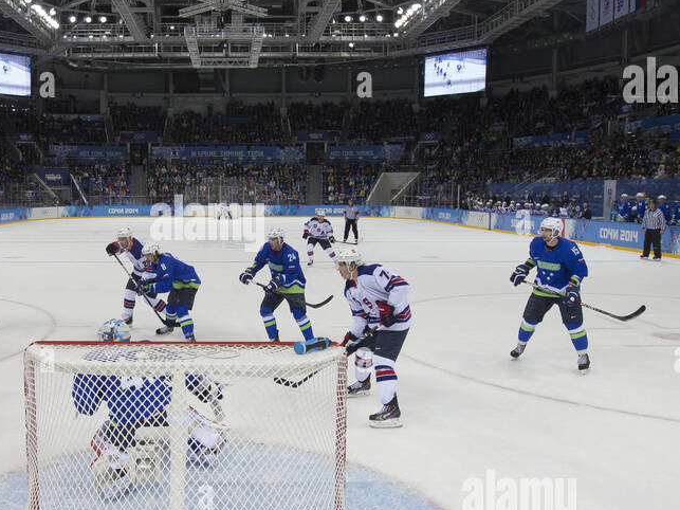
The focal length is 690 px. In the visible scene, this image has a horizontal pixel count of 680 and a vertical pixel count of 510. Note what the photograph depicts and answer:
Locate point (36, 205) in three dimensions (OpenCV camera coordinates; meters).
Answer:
(-16.91, -2.78, 36.38)

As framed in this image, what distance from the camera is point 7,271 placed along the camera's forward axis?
13.9 meters

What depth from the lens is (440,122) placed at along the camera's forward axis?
47.7m

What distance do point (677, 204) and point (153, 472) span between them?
2117cm

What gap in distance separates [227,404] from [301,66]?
4470 centimetres

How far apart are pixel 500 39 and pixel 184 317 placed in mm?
41604

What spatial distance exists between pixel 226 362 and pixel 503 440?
2943 mm

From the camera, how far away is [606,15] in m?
27.9

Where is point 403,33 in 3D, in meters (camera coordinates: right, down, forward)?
(2.80, -10.64, 34.89)

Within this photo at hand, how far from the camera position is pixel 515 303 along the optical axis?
11729mm

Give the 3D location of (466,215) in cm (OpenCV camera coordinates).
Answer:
(568, -183, 3440)

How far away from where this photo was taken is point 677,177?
23.5 m

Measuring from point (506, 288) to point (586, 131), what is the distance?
26.5 metres

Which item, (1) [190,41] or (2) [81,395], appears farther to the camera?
(1) [190,41]

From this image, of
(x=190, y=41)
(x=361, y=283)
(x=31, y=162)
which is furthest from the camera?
(x=31, y=162)

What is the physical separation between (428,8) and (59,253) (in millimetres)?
19110

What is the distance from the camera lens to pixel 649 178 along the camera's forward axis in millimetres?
25908

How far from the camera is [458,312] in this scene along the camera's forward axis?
417 inches

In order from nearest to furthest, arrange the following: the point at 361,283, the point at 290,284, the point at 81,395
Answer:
the point at 81,395, the point at 361,283, the point at 290,284

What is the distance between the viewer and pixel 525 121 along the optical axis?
4196 centimetres

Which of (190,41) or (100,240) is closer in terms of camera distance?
(100,240)

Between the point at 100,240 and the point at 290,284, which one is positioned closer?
the point at 290,284

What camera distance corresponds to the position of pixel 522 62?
148 feet
